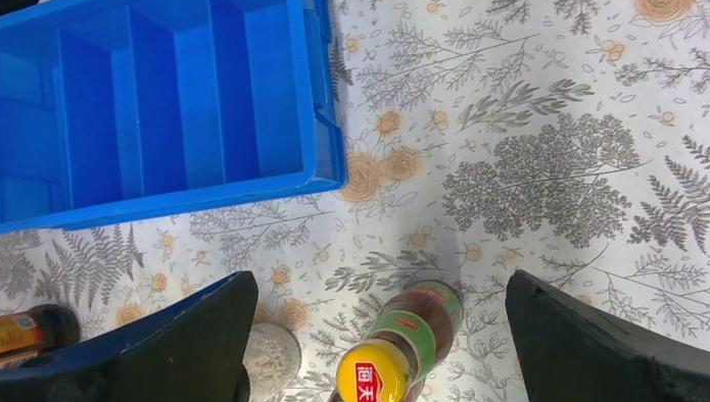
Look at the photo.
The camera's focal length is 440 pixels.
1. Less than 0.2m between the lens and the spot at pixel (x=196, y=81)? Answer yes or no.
No
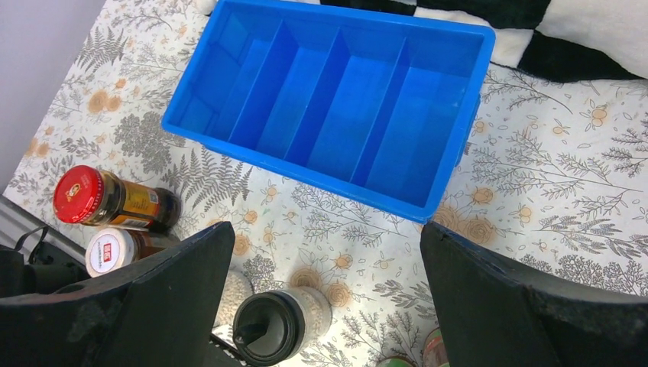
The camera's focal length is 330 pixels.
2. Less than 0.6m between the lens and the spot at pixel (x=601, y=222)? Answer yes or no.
Yes
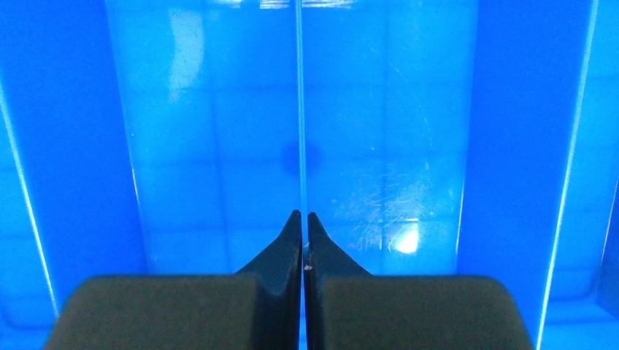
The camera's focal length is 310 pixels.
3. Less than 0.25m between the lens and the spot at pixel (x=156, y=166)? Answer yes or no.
Yes
